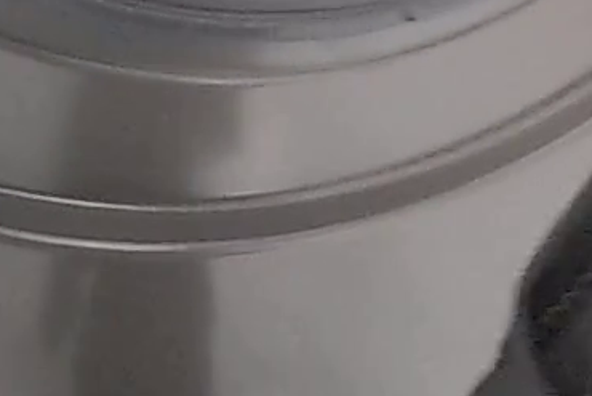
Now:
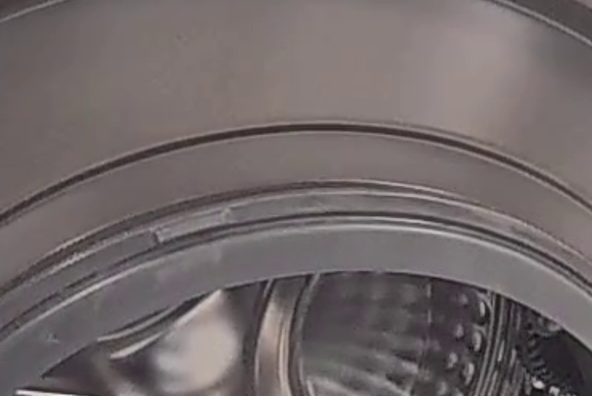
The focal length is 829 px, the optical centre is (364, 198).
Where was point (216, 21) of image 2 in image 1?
out of view
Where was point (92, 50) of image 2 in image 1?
out of view
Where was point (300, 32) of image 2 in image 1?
out of view
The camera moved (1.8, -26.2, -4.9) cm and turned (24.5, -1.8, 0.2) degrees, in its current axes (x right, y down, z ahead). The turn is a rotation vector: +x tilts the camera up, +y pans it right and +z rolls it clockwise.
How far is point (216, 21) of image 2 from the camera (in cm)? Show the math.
Match in image 1: out of view, so can't triangulate
Depth ≈ 20.8 cm
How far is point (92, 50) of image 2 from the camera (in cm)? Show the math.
Match in image 1: out of view, so can't triangulate
Depth ≈ 19.8 cm
